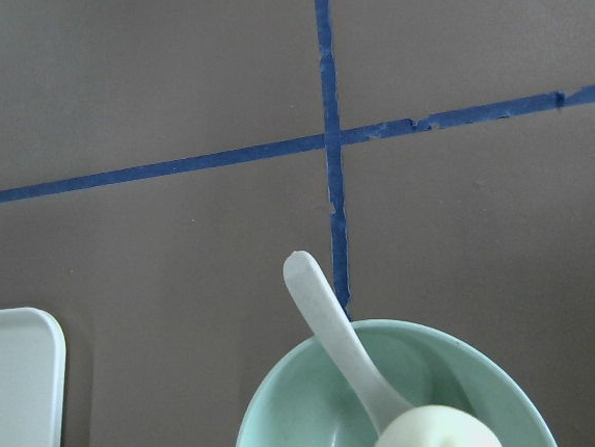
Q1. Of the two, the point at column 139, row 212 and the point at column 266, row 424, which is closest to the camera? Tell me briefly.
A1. That's the point at column 266, row 424.

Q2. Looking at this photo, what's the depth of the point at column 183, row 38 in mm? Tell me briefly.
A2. The depth is 356 mm.

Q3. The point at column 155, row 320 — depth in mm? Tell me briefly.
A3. It's about 314 mm away.

